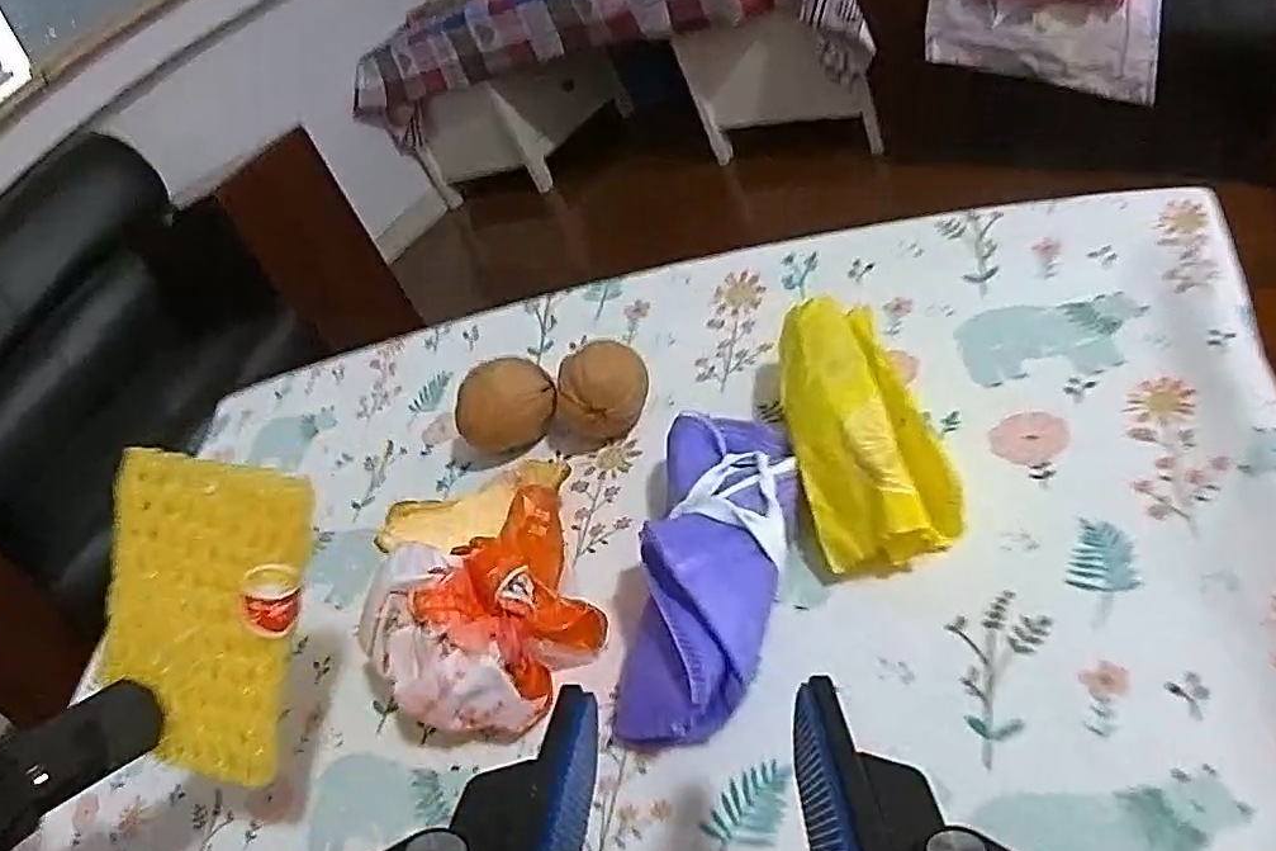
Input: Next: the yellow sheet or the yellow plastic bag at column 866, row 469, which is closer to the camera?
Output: the yellow sheet
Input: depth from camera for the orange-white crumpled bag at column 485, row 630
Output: approximately 192 millimetres
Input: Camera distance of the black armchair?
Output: approximately 999 millimetres
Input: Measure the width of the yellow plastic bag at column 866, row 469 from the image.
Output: approximately 39 millimetres
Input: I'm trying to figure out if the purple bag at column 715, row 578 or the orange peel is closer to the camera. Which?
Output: the purple bag
